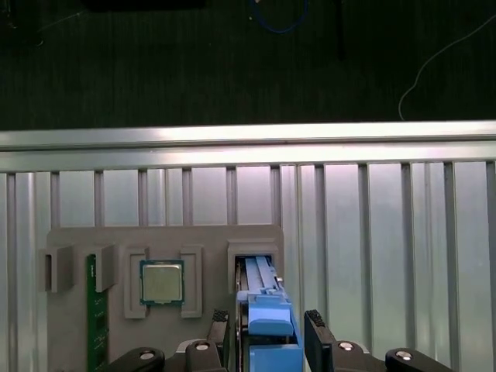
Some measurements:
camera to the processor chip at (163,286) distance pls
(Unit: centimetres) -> 25.2 centimetres
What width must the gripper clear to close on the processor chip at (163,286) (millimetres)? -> 35 millimetres
